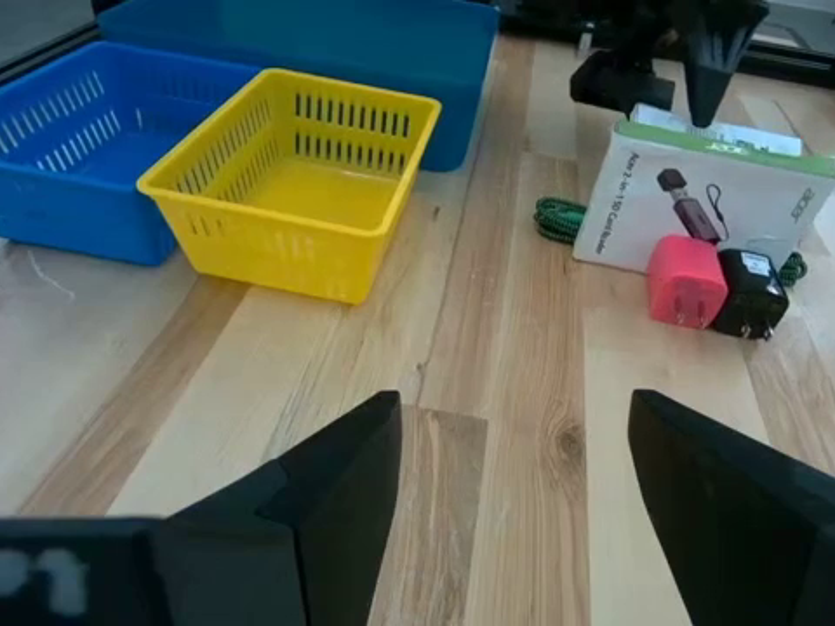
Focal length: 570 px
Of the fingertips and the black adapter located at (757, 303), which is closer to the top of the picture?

The black adapter located at (757, 303)

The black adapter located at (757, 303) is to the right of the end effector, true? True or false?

True

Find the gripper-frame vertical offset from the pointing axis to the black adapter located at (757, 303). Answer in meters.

Down by 0.037 meters

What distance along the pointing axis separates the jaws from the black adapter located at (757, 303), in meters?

0.182 meters

